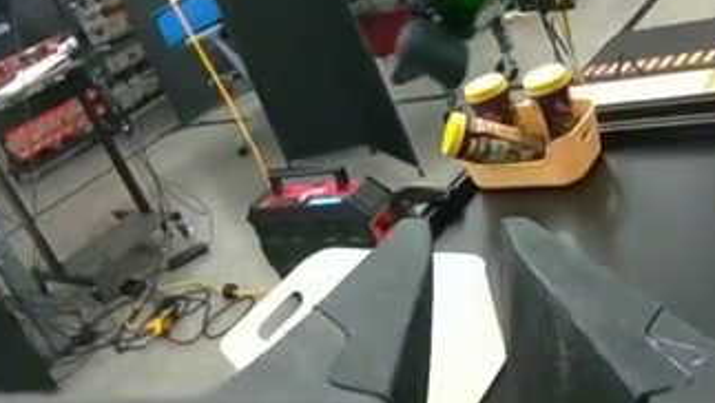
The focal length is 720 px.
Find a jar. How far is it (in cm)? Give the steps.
Pixel: (550, 78)
Opposite edges: (540, 68), (571, 129)
Size in pixels = sqrt((571 - 540)**2 + (129 - 68)**2) = 68 px
True size ~ 7.4 cm
Distance from the camera = focal length * true size / size in pixels = 720 * 7.4 / 68 = 78.4 cm
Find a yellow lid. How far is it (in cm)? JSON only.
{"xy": [485, 89], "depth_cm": 77.4}
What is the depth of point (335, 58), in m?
3.15
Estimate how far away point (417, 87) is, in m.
4.21
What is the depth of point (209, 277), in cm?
298.8
